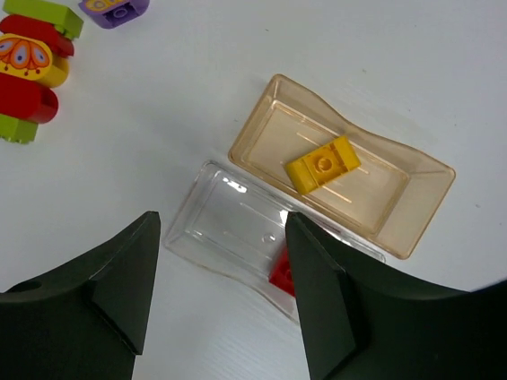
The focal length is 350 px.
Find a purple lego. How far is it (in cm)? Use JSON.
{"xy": [124, 3], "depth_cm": 32.5}
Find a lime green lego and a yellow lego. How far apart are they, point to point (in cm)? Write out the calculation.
Lime green lego: at (67, 23), depth ≈ 33.6 cm
Yellow lego: at (335, 159), depth ≈ 32.1 cm
Gap in the image plane ≈ 28.4 cm
Depth gap = 33.6 - 32.1 = 1.5 cm
Total distance = sqrt(gap in the image plane^2 + depth gap^2) = sqrt(28.4^2 + 1.5^2) = 28.4 cm
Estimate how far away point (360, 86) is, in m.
0.337
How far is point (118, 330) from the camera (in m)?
0.091
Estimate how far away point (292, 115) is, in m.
0.340
